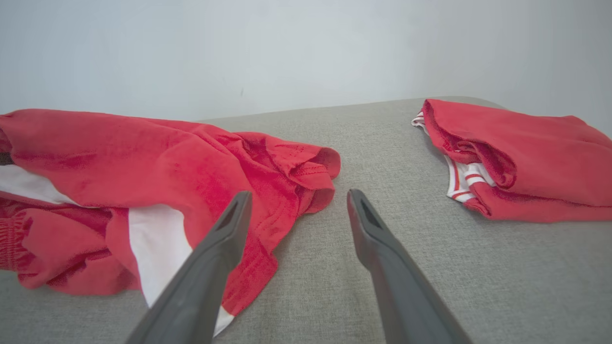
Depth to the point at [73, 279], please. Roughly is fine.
Somewhere near 6 in.
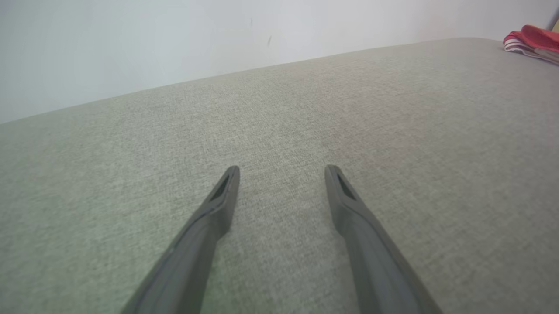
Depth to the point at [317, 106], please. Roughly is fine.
Somewhere near 7 in.
